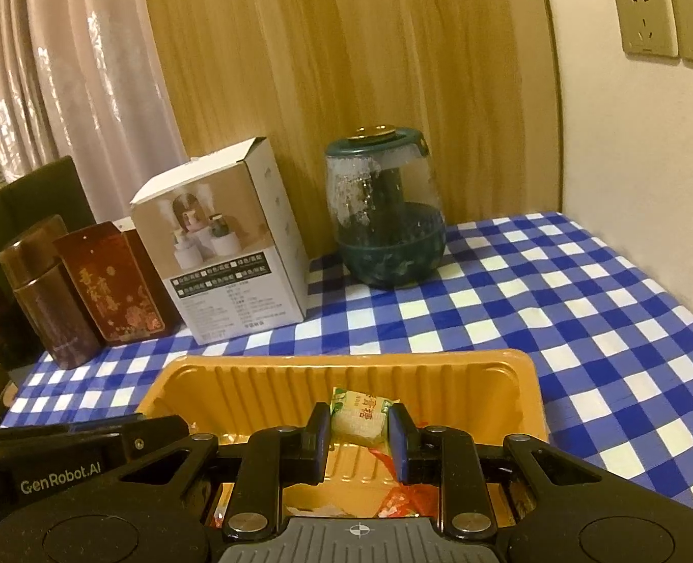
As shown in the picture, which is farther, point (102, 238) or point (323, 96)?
point (323, 96)

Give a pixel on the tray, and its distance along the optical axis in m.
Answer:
(269,376), 0.258 m

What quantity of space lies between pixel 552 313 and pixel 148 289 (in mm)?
442

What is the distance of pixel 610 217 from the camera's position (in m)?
0.403

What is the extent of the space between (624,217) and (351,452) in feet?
1.358

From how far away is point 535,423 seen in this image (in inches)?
6.62

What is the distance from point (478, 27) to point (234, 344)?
19.24 inches

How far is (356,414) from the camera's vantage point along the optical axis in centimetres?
13.7

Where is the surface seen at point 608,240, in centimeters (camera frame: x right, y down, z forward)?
(34.4, -6.3, 41.6)

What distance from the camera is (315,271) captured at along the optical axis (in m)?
0.489

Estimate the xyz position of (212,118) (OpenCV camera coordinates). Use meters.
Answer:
(-0.166, -0.205, 0.422)

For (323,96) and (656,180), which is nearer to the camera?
(656,180)

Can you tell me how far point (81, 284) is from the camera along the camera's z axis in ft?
1.301

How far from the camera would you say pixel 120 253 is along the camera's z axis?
38.3cm

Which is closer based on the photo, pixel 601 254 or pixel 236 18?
pixel 236 18

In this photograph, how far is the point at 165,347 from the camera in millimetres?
423

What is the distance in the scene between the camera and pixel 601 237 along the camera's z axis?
43.3 centimetres

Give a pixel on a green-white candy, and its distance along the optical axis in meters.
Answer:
(360, 417), 0.136 meters

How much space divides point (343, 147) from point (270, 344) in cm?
21.3
